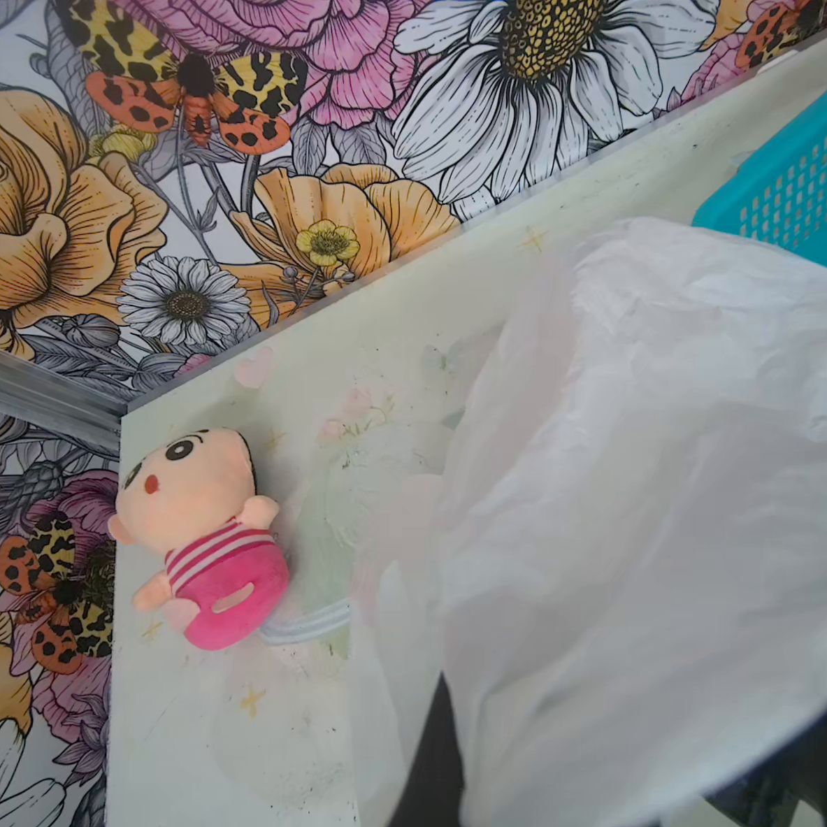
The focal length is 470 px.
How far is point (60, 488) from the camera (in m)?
0.52
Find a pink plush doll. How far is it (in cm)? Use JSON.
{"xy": [191, 508], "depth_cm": 38.8}
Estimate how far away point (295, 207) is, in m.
0.47
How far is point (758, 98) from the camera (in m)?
0.47
